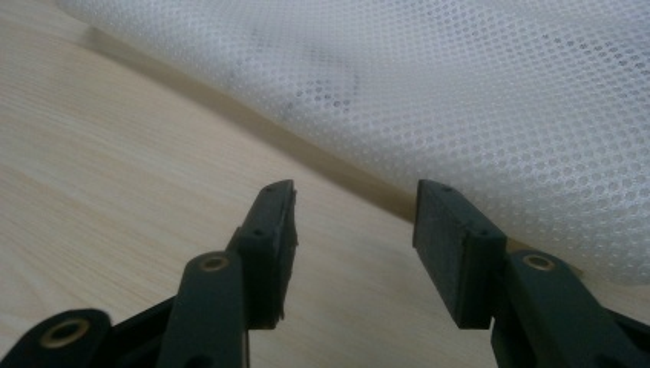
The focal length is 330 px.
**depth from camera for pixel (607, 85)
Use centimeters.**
14.5 cm

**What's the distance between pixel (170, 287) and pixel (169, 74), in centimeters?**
11.6 cm

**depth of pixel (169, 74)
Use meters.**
0.187 m

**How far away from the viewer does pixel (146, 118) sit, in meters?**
0.178 m

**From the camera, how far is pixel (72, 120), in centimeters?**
18.3 cm

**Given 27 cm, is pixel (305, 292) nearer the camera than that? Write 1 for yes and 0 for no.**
1

